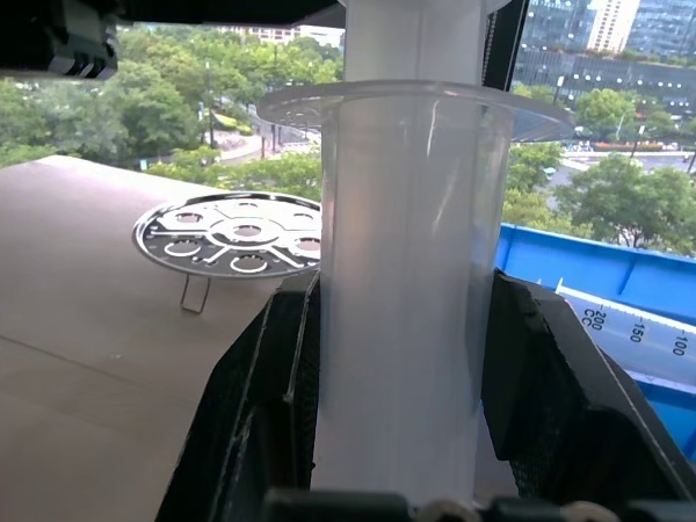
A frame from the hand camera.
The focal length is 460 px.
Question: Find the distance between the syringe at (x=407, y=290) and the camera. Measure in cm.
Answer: Roughly 8.1 cm

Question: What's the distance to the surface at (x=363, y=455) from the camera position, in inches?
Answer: Roughly 3.5 in

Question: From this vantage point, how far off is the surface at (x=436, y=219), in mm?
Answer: Roughly 79 mm

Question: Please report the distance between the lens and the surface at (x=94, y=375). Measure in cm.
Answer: Roughly 31.2 cm

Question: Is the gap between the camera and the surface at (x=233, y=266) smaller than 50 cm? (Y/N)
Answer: Y

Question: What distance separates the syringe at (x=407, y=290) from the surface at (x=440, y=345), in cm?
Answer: Roughly 1.2 cm

